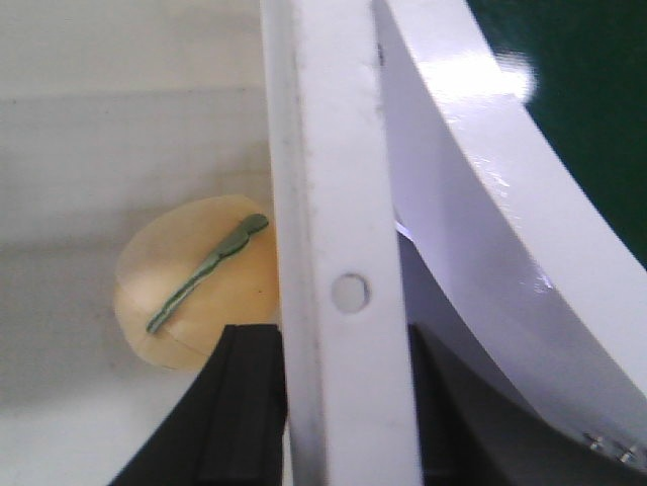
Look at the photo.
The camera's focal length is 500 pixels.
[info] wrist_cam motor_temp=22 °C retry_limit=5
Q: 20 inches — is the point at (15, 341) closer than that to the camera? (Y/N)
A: Y.
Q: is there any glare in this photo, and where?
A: yes, there's a bright shiny spot near the top right, on the curved white strip.
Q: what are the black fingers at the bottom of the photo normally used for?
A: they're used for gripping things and picking them up.
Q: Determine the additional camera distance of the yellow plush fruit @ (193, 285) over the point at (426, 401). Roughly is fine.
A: Approx. 5 inches.
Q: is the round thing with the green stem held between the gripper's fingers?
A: no, it's lying off to the left and isn't between the fingers.
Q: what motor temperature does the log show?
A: the log shows a motor temperature of 22 °C.
